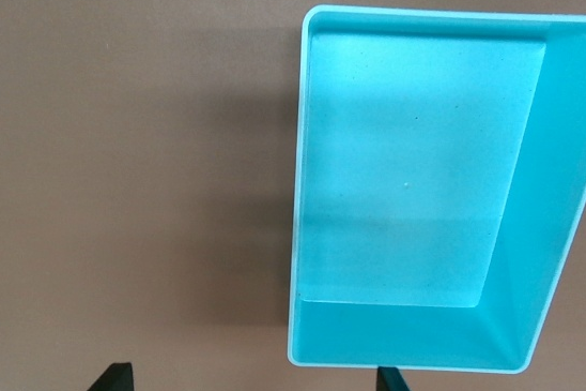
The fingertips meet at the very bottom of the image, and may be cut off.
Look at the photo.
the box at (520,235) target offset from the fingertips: Right 25.3 centimetres, up 2.0 centimetres, forward 25.8 centimetres.
